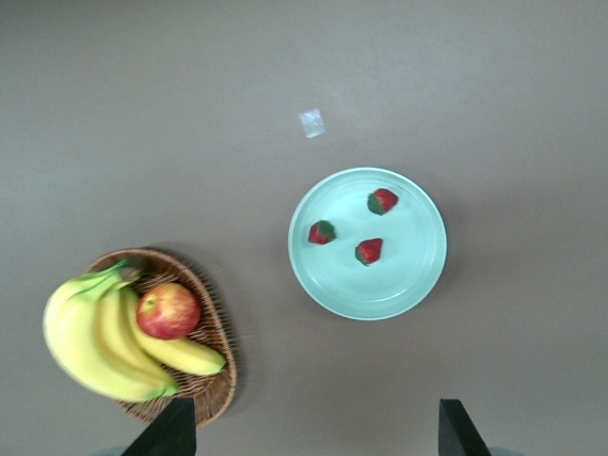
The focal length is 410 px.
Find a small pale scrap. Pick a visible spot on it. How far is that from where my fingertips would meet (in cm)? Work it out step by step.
Where the fingertips would meet: pixel (318, 407), depth ≈ 16.4 cm
Small pale scrap: pixel (312, 123), depth ≈ 51.5 cm
Forward = object depth − fingertip depth = 51.5 − 16.4 = 35.1 cm
Right of the fingertips ≈ -3.0 cm
Down from the fingertips ≈ -22.2 cm
Straight-line distance = √(forward² + right² + down²) = √(35.1² + (-3.0)² + (-22.2)²) = 41.6 cm
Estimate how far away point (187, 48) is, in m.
0.506
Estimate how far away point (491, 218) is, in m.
0.525
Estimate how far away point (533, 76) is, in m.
0.481
